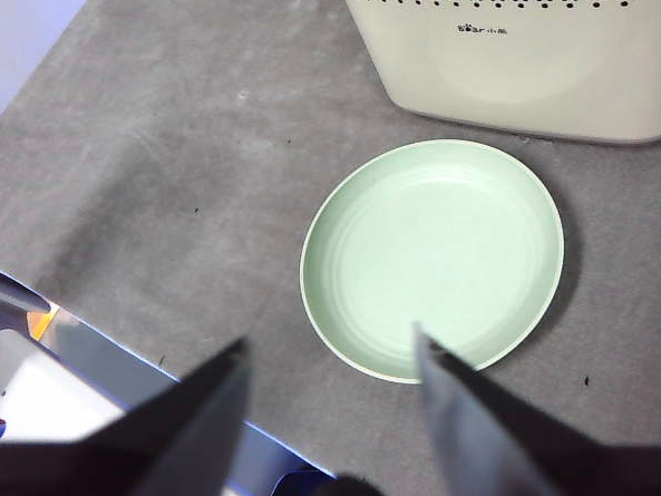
Operator: Depth of pixel <564, 352> from the viewer?
A: 54 inches
B: 26 inches
C: 13 inches
Robot: C: 13 inches
Operator: Pick the farther one: pixel <36, 216> or pixel <155, 490>.
A: pixel <36, 216>
B: pixel <155, 490>
Robot: A: pixel <36, 216>
Operator: How far away from the viewer does pixel <576, 276> sit?
A: 14 inches
B: 10 inches
Robot: A: 14 inches
Operator: Find how much deeper pixel <120, 184> is than pixel <156, 270> in this image.
A: 2 inches
B: 3 inches
Robot: B: 3 inches
Operator: How far into the scene is pixel <332, 234>, counting from the camera?
A: 32 inches
B: 17 inches
Robot: B: 17 inches
Operator: What distance separates pixel <576, 276> from pixel <36, 216>?
A: 46 inches
B: 24 inches
C: 89 inches
Robot: B: 24 inches
